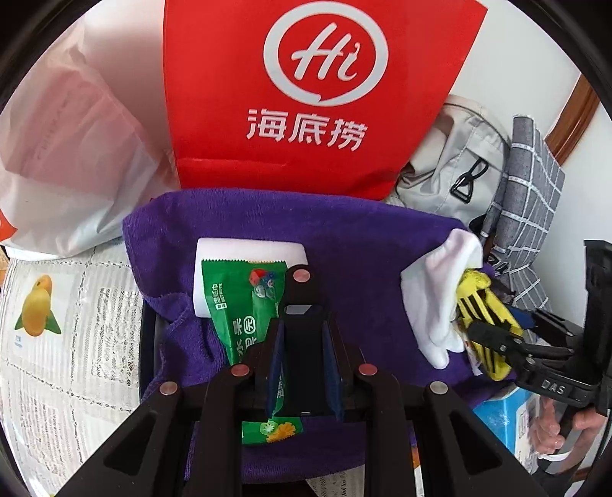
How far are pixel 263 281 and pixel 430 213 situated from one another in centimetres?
21.1

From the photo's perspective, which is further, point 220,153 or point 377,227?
point 377,227

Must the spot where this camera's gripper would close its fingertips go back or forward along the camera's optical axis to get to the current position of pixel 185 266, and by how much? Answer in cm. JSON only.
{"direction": "forward", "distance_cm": 3.2}

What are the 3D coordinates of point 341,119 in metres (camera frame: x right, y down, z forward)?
(0.031, -0.115, 0.157)

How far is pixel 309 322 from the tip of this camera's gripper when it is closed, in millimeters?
18

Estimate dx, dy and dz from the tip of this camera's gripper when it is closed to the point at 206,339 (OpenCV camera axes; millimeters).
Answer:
(-67, 17, 19)

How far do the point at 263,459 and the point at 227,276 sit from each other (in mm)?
118

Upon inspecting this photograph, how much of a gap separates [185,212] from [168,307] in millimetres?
77

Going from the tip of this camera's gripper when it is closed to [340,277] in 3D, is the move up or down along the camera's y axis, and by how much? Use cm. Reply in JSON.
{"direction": "up", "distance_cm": 2.5}

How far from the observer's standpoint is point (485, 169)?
20.3 centimetres

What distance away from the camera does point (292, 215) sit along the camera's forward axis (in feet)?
0.660

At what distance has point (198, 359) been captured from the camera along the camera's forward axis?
140 mm

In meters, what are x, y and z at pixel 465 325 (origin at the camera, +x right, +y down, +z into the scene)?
(0.139, 0.051, 0.161)

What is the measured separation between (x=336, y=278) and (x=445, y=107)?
228mm

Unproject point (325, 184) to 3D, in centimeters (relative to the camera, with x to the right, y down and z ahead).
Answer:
(2.2, -7.8, 21.7)

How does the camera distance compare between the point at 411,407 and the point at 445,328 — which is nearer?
the point at 411,407

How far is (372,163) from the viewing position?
0.200m

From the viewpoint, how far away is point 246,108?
141mm

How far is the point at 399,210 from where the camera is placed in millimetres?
227

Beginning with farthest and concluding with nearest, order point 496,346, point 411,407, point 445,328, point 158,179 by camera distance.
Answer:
point 158,179 > point 445,328 > point 496,346 > point 411,407

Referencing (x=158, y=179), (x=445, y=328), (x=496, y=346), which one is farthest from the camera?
(x=158, y=179)

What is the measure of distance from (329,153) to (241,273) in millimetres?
128

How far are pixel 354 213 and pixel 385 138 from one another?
7.9 cm

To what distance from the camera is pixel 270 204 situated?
19.2 centimetres

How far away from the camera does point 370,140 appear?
178 mm

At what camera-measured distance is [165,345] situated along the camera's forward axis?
13.0 cm

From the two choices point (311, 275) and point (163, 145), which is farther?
point (163, 145)
